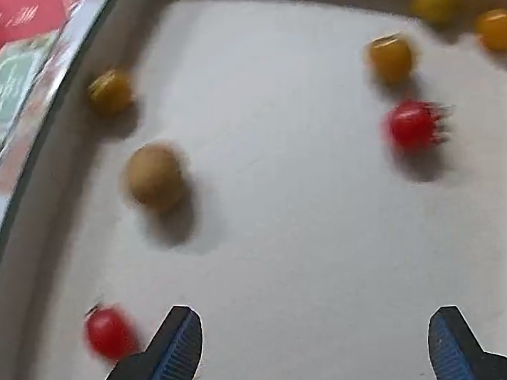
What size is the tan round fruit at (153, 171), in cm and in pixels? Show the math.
Physical size: about 2.7 cm
Opposite edges: (147, 144), (162, 212)
Apparent size = sqrt((162 - 147)^2 + (212 - 144)^2) = 70 px
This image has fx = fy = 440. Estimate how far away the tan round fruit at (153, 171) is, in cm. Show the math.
Distance from the camera = focal length * physical size / apparent size = 440 * 2.7 / 70 = 17.0 cm
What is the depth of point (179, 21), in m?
0.214
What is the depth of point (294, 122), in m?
0.190
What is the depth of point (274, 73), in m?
0.199
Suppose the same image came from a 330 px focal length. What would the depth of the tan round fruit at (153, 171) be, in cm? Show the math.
Distance from the camera = focal length * physical size / apparent size = 330 * 2.7 / 70 = 12.7 cm
